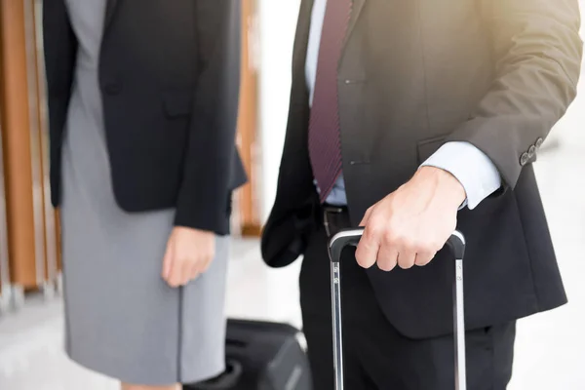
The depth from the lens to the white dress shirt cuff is 1.11 m.
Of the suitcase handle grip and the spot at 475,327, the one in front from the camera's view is the suitcase handle grip.
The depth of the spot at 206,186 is 1.62 m.
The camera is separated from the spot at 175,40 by 1.62 m.
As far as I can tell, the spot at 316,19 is 1.52 m from the camera.
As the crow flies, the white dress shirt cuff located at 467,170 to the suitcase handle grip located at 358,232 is 0.14 m.
